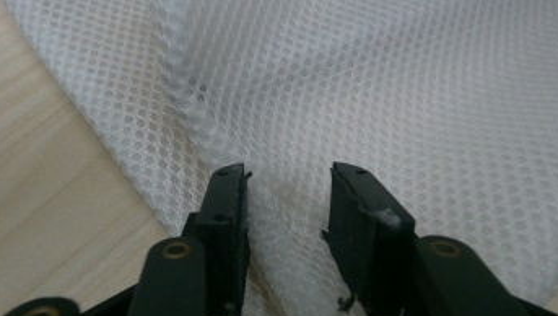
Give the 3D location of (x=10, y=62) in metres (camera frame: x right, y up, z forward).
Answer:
(-0.100, 0.036, 0.127)

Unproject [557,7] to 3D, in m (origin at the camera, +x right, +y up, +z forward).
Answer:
(0.127, 0.069, 0.170)

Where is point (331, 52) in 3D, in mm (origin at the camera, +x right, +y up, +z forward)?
(19, 39, 133)

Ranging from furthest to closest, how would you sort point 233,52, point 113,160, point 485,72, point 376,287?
point 485,72
point 233,52
point 113,160
point 376,287

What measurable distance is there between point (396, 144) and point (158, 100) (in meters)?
0.080

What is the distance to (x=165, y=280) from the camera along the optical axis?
59 mm

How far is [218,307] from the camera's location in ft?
0.238

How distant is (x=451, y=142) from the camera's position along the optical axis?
0.123 metres

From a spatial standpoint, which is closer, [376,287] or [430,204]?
[376,287]

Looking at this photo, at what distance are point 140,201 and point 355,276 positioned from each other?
2.34 inches

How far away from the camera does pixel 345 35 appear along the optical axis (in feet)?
0.453

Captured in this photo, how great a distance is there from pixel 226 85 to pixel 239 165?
0.037 m

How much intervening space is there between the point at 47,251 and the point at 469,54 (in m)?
0.170

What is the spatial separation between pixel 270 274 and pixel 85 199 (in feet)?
0.217

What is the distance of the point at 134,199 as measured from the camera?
3.74 inches

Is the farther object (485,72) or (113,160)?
(485,72)

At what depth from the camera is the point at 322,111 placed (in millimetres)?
124

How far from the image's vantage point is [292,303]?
3.39 inches

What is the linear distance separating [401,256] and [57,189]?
4.09 inches

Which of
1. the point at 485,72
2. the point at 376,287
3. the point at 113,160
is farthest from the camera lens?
the point at 485,72

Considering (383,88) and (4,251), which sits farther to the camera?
(383,88)

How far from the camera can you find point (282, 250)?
92 millimetres

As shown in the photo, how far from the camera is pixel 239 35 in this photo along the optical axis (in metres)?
0.127
